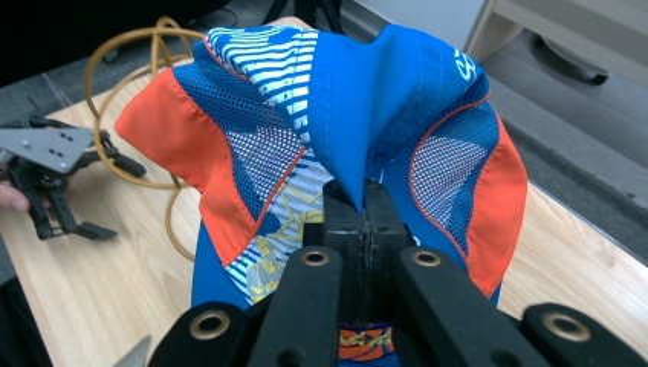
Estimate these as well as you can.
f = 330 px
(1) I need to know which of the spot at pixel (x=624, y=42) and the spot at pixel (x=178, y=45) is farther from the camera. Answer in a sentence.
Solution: The spot at pixel (x=178, y=45) is the farther one.
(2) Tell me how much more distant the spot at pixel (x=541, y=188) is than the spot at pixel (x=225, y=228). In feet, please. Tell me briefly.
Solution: Close to 3.6 feet.
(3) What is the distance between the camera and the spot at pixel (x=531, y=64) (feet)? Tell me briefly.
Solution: Estimated at 5.4 feet.
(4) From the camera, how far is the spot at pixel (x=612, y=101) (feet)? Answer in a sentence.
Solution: That's 5.0 feet.
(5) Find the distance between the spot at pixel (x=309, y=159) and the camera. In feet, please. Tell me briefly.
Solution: Around 0.4 feet.
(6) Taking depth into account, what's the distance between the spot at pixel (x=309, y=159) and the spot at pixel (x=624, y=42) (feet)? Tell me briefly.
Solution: Around 4.7 feet.
